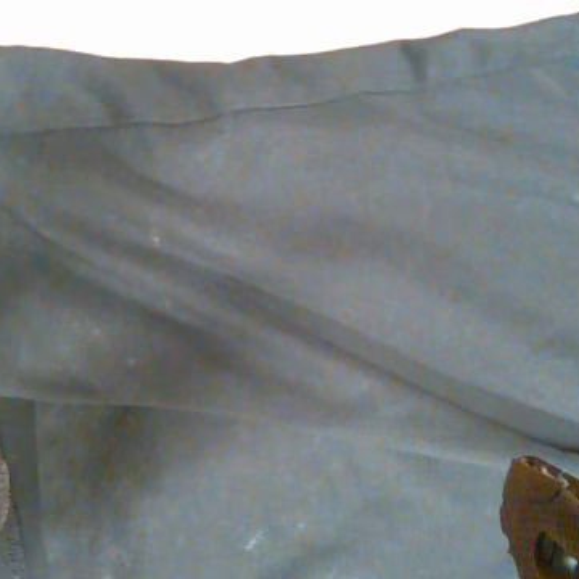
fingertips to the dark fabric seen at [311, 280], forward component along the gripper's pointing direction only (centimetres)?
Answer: Estimated 14.6 centimetres.
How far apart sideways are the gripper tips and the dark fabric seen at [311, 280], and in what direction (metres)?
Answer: 0.025 metres to the right to line up with the dark fabric seen at [311, 280].
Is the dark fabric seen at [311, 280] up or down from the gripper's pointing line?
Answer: In the end effector's frame, the vertical direction toward the dark fabric seen at [311, 280] is down.
